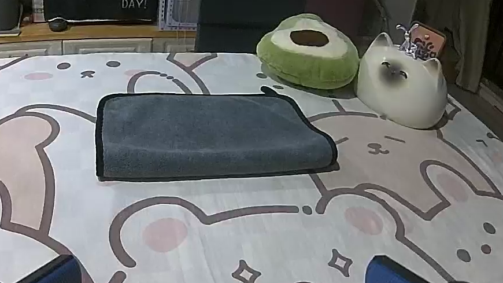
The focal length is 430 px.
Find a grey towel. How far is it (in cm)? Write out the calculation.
Pixel: (207, 136)
Edges: (95, 139), (321, 130)
Size in pixels = sqrt((321 - 95)^2 + (139 - 130)^2) = 226 px
Real size ≈ 29.8 cm
Distance from the camera = focal length * real size / size in pixels = 430 * 29.8 / 226 = 56.7 cm
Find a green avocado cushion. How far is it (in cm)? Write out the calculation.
Pixel: (309, 52)
Edges: (262, 37), (358, 66)
Size in pixels = sqrt((358 - 262)^2 + (66 - 37)^2) = 100 px
Real size ≈ 17.2 cm
Distance from the camera = focal length * real size / size in pixels = 430 * 17.2 / 100 = 74.0 cm
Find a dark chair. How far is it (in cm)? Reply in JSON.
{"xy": [254, 0], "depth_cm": 136.5}
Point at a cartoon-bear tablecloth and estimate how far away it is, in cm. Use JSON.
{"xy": [167, 257], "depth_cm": 40.3}
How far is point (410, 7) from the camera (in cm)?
242.9
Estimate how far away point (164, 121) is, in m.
0.571
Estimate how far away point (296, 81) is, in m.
0.714
